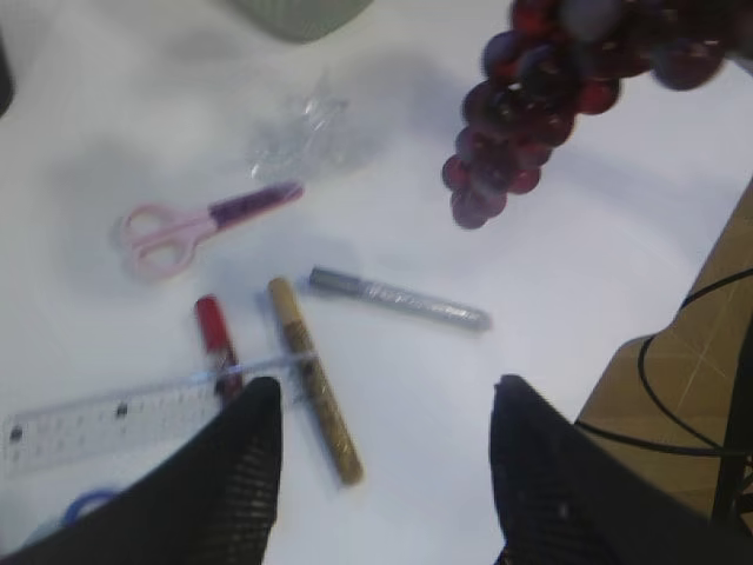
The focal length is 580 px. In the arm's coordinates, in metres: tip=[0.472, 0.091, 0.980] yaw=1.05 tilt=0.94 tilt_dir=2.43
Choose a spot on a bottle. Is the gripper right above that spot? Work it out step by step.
Bottle: at (299, 20)
Spot straight below the gripper: (273, 535)
Error right in the picture ≈ -0.022 m (as if seen from straight overhead; perspective puts the point's pixel right of the landing spot)
Error up in the picture ≈ 0.363 m
Picture right, in the arm's axes = (cos(yaw), sin(yaw)) = (cos(1.05), sin(1.05)) = (0.498, 0.867)
Picture up, in the arm's axes = (-sin(yaw), cos(yaw)) = (-0.867, 0.498)
Move = error right · picture right + error up · picture up = -0.022 · (0.498, 0.867) + 0.363 · (-0.867, 0.498) = (-0.326, 0.162) m
Goal = tip + move = (0.472, 0.091) + (-0.326, 0.162) = (0.146, 0.253) m
Length of the move = √((-0.326)² + 0.162²) = 0.364 m
Lined up (within 0.02 m)? 0.364 ≥ 0.02, so no
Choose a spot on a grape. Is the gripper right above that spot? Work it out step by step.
Grape: at (600, 94)
Spot straight below the gripper: (273, 535)
Error right in the picture ≈ 0.082 m
Error up in the picture ≈ 0.128 m
Picture right, in the arm's axes = (cos(yaw), sin(yaw)) = (cos(1.05), sin(1.05)) = (0.498, 0.867)
Picture up, in the arm's axes = (-sin(yaw), cos(yaw)) = (-0.867, 0.498)
Move = error right · picture right + error up · picture up = 0.082 · (0.498, 0.867) + 0.128 · (-0.867, 0.498) = (-0.070, 0.135) m
Goal = tip + move = (0.472, 0.091) + (-0.070, 0.135) = (0.402, 0.226) m
Length of the move = √((-0.070)² + 0.135²) = 0.152 m
Lined up (within 0.02 m)? 0.152 ≥ 0.02, so no
